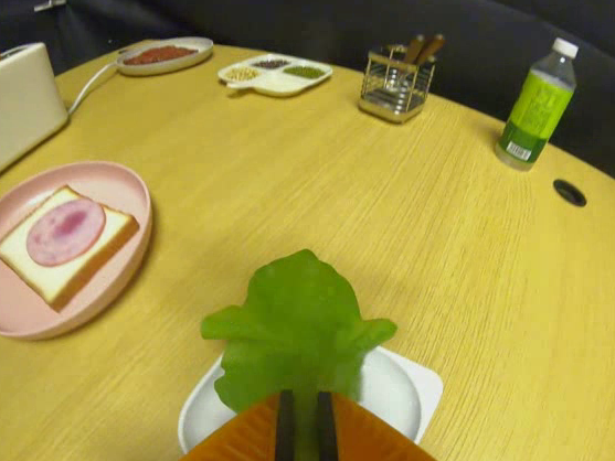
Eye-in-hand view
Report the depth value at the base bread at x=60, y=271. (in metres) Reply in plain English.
The distance from the camera to the base bread at x=60, y=271 is 0.230 m.
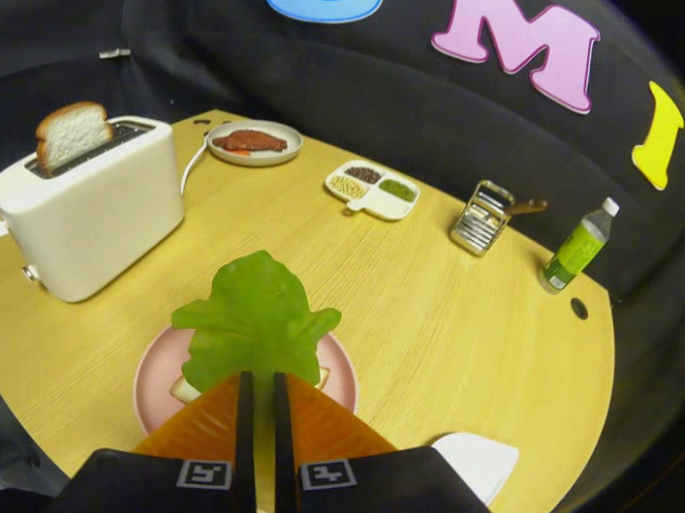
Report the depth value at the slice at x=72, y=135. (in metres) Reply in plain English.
The distance from the camera to the slice at x=72, y=135 is 0.198 m.
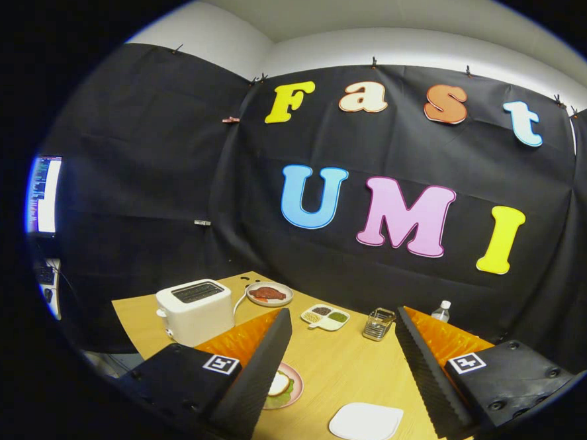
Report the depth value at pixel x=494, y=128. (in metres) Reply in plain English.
The distance from the camera to pixel x=494, y=128 is 0.496 m.
